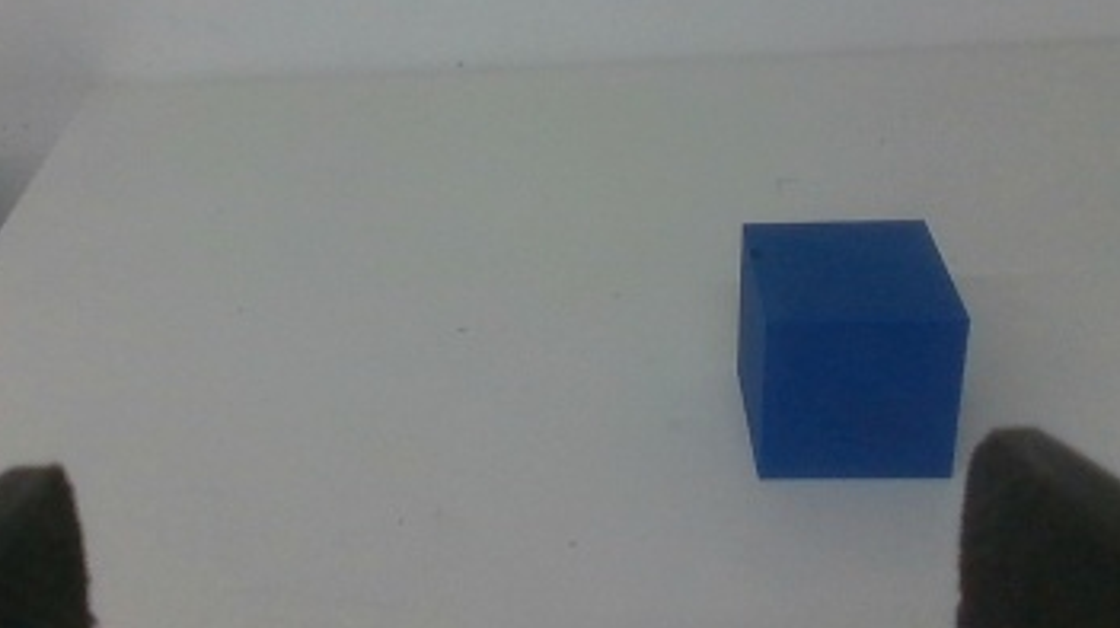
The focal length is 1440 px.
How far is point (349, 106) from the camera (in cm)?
63.2
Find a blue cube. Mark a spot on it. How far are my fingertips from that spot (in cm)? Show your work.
Where the fingertips would meet: pixel (535, 561), depth ≈ 11.9 cm
Blue cube: pixel (853, 329), depth ≈ 36.4 cm
Forward = object depth - fingertip depth = 36.4 - 11.9 = 24.5 cm
Right of the fingertips ≈ 8.8 cm
Down from the fingertips ≈ 0.5 cm
Straight-line distance = √(forward² + right² + down²) = √(24.5² + 8.8² + 0.5²) = 26.0 cm
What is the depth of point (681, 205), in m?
0.53
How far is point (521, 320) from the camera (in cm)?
46.7
